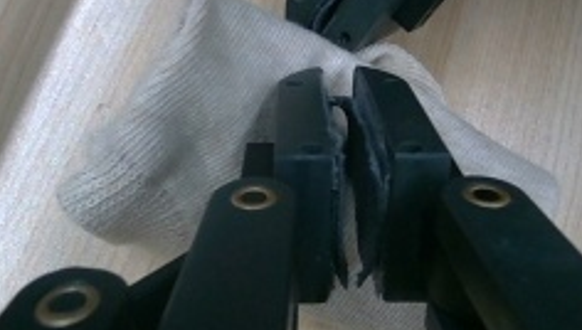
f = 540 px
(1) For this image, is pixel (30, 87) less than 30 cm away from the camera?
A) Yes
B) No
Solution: A
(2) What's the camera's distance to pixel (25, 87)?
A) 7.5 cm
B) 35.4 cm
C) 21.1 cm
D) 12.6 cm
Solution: D
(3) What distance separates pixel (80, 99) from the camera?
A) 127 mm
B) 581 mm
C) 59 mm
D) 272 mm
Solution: A
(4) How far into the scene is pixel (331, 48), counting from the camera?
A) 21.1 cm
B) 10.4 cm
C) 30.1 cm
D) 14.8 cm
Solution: B
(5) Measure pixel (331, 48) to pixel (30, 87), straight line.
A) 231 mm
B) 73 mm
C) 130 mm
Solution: B
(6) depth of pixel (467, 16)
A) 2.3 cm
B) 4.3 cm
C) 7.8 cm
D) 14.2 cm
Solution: D
